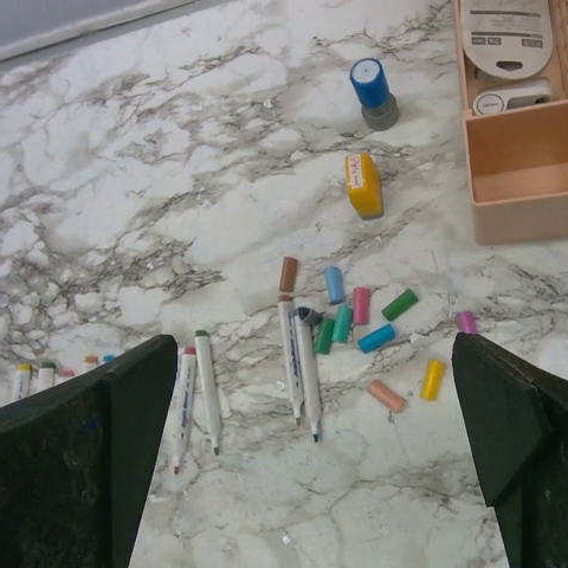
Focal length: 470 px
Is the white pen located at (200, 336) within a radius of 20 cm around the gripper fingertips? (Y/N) N.
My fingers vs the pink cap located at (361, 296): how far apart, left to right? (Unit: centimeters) Right by 3.1 cm.
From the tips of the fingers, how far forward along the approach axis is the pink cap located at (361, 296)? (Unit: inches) About 6.3 in.
